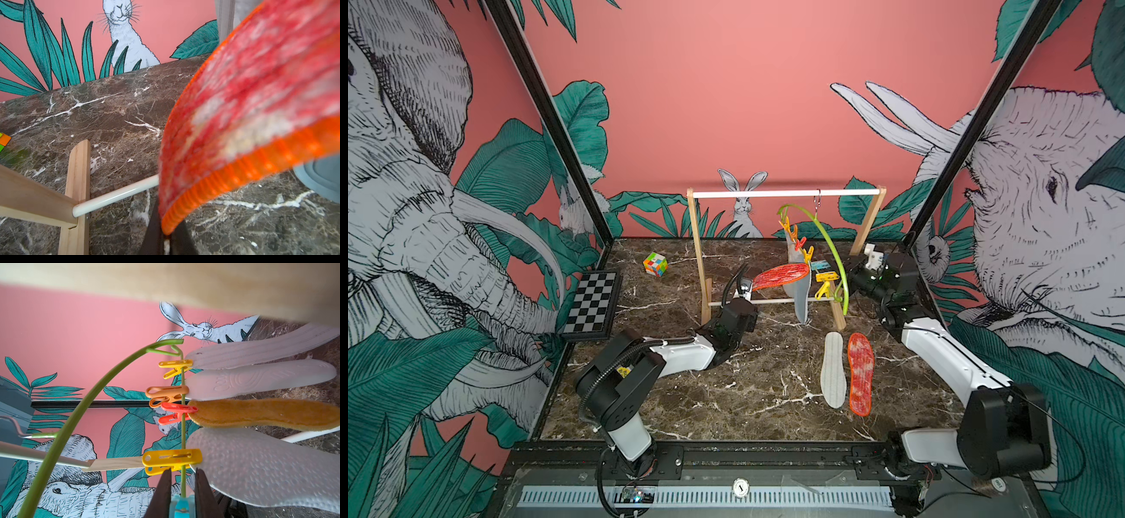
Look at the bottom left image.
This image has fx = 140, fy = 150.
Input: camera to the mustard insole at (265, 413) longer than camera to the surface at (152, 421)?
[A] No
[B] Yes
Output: A
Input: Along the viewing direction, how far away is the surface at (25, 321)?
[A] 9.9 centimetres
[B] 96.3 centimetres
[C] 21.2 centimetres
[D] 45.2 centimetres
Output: D
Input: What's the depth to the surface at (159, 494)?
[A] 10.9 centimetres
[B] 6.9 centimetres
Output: B
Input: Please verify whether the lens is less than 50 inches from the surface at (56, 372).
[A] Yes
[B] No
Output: A
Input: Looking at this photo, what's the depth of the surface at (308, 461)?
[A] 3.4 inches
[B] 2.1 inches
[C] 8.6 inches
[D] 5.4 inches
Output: D
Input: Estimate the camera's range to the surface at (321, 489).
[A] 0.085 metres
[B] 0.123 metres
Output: B
